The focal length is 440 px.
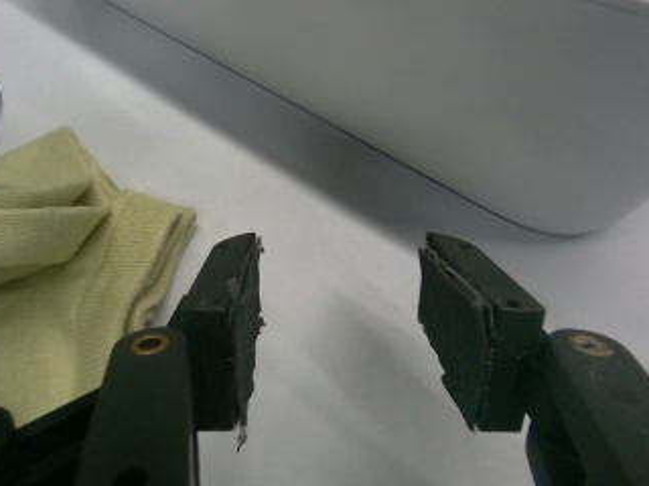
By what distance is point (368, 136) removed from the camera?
16.2 centimetres

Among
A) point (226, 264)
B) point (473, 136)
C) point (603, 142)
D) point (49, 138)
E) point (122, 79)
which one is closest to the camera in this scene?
point (226, 264)

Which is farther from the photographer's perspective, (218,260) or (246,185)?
(246,185)

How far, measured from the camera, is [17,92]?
0.19 meters

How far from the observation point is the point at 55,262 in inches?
4.51

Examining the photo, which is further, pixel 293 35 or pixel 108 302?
pixel 293 35

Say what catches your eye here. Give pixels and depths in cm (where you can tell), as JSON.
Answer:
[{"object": "sock", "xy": [5, 274]}, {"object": "box wall", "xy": [483, 92], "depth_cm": 11.3}]

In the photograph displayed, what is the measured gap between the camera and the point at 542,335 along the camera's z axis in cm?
7.1

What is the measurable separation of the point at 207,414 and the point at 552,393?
0.05m

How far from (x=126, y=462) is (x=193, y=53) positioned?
0.19 m

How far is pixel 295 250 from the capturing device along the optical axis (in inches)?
5.75

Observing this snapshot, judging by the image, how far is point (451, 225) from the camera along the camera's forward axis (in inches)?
5.91

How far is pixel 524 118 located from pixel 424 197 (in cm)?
4.9

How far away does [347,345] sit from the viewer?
0.13m

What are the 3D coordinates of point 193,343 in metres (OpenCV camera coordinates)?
(-0.021, 0.016, 0.068)

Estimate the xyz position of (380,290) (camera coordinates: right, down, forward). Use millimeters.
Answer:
(17, 15, 138)

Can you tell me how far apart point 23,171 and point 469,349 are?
0.15 m

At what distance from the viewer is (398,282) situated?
140mm
